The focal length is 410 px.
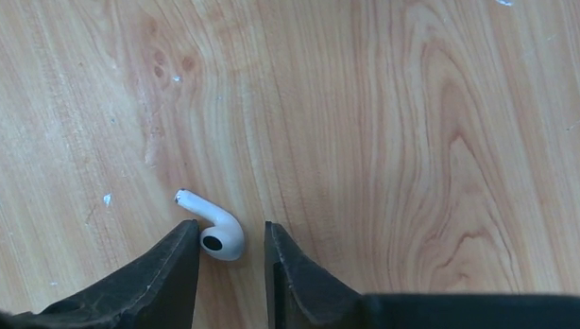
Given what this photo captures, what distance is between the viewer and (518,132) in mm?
176

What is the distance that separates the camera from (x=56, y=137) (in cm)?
14.0

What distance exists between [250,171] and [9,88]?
9.3 cm

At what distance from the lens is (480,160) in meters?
0.17

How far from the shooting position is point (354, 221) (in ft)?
0.53

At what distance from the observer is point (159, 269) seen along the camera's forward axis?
0.09 meters

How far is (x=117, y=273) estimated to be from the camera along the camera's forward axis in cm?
9.0

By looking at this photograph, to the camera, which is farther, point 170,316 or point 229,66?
point 229,66

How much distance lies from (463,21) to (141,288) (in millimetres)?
159

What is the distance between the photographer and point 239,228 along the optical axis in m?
0.15

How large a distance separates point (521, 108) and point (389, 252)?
0.08 metres

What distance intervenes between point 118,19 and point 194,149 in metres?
0.06

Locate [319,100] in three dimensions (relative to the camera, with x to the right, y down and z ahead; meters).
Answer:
(0.011, -0.024, 0.160)

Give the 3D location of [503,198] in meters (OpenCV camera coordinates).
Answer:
(0.086, 0.014, 0.174)

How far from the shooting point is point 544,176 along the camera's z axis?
0.583 feet

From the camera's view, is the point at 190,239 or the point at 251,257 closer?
the point at 190,239

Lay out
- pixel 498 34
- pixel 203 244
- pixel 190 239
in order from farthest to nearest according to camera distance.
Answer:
pixel 498 34, pixel 203 244, pixel 190 239
